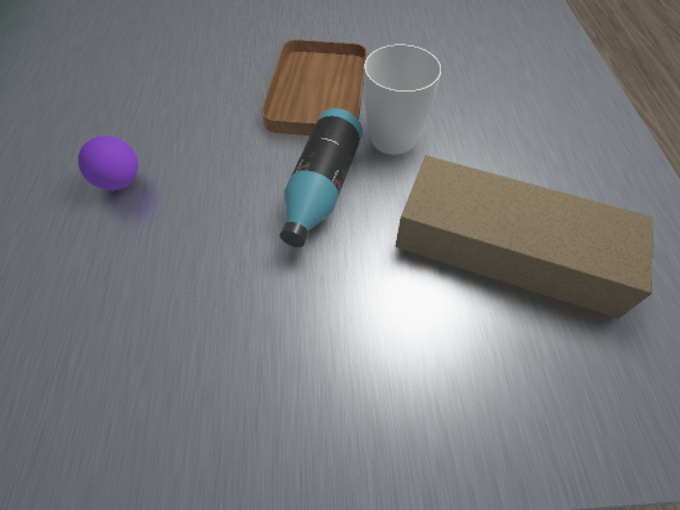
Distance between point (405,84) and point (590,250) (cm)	31cm
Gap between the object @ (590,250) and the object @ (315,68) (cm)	13cm
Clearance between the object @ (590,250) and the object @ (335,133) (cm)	8cm
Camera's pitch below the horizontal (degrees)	58 degrees
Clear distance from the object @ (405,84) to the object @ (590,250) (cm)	5cm
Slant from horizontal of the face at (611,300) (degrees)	90 degrees
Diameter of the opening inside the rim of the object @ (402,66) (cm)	9cm
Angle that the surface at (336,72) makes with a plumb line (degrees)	90 degrees
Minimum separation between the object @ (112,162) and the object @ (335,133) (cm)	19cm
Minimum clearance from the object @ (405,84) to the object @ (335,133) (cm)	1cm
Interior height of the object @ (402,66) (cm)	11cm
